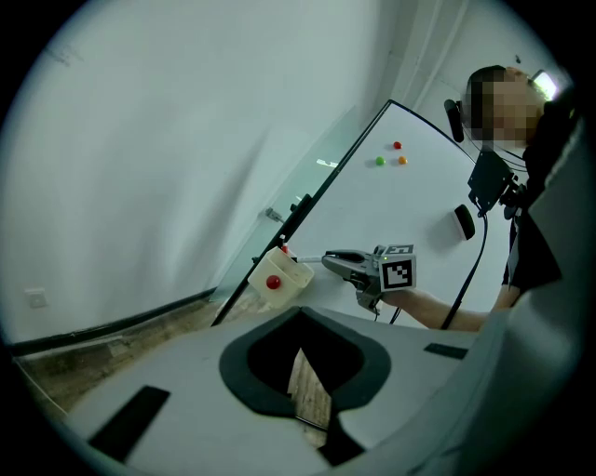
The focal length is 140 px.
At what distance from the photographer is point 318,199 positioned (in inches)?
15.66

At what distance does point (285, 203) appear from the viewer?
1.11 m

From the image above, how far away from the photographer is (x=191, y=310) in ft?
2.78

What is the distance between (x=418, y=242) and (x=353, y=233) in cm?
19.9

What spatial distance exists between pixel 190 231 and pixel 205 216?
0.10 metres

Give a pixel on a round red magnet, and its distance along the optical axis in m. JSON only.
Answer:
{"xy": [273, 283], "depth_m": 0.286}

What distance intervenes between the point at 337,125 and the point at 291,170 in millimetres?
680

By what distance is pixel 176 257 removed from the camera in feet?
1.95

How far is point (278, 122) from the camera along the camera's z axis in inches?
23.98

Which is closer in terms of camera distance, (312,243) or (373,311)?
(373,311)

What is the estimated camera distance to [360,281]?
0.26m

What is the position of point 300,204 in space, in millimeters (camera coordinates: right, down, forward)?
(11, -94, 396)

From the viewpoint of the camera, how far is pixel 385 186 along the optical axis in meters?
0.36

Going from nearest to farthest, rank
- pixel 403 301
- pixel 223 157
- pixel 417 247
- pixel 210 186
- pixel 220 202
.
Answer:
pixel 403 301, pixel 417 247, pixel 223 157, pixel 210 186, pixel 220 202

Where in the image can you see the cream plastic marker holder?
(291, 274)

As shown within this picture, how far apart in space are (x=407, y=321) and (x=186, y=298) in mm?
1279

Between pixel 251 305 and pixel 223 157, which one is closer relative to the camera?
pixel 223 157

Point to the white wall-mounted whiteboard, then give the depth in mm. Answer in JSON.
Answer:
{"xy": [410, 215], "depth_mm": 341}

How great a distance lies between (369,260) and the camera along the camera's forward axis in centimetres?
27.6

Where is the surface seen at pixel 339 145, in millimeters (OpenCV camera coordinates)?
(441, -950, 1261)
